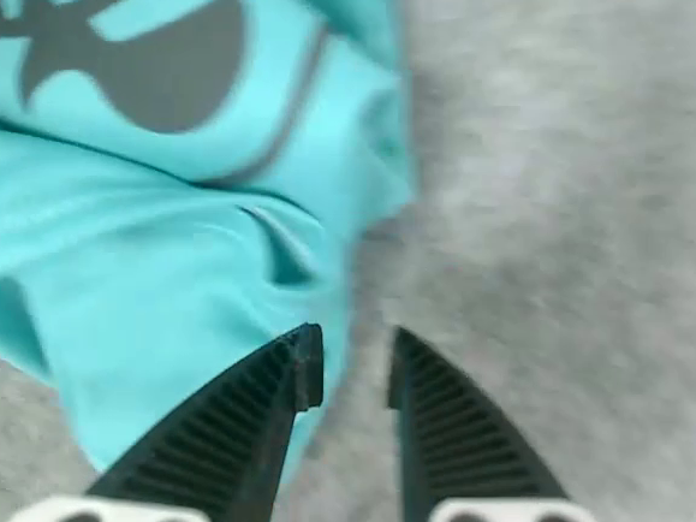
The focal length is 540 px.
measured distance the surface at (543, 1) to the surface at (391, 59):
5.1 centimetres
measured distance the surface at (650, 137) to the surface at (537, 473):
14.8 centimetres
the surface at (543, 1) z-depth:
17.0 centimetres
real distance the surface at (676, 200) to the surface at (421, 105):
10.2 centimetres
